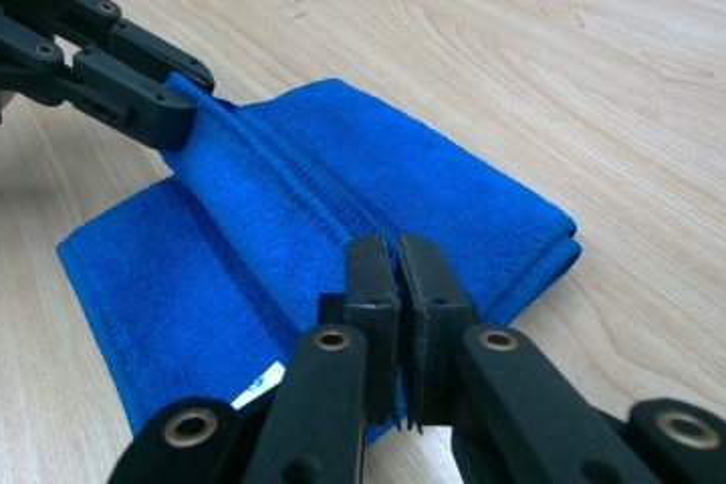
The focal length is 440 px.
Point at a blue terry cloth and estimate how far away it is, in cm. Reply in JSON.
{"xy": [204, 265], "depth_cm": 17.1}
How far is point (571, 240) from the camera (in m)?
0.144
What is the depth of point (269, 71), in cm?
27.3
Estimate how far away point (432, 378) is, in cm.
7.6
